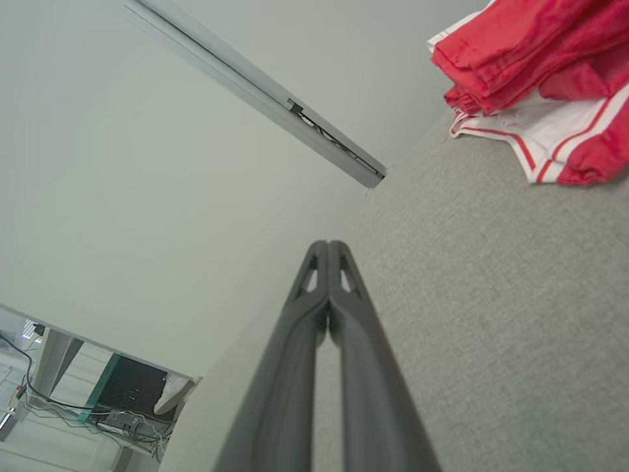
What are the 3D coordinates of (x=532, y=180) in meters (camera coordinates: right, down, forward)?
(0.141, -0.036, 0.199)

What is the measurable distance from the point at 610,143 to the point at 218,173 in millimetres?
695

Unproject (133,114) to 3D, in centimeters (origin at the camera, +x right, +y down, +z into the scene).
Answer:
(-37.0, -24.9, 66.4)

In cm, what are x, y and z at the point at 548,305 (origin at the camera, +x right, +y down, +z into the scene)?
(12.1, 3.6, 16.0)

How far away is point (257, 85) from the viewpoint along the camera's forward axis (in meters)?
0.627

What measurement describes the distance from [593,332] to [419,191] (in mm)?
205

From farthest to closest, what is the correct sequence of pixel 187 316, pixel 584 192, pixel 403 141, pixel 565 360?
pixel 187 316
pixel 403 141
pixel 584 192
pixel 565 360

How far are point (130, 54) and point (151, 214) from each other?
1.164 ft

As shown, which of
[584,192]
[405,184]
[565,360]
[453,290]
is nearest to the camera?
[565,360]

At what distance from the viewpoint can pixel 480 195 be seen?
23.9 cm

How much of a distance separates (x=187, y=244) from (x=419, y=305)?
0.751 m

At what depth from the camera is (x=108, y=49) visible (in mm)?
595

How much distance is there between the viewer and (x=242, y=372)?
47.7cm

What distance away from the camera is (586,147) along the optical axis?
165mm

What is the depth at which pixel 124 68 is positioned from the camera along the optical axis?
24.16 inches

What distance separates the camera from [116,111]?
0.662 metres

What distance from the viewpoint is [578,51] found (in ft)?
0.562

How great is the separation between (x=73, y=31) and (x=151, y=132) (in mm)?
209

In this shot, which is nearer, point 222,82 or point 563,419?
point 563,419

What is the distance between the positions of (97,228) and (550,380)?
964 millimetres

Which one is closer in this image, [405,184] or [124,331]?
[405,184]

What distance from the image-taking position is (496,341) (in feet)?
0.569

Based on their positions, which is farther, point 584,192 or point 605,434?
point 584,192
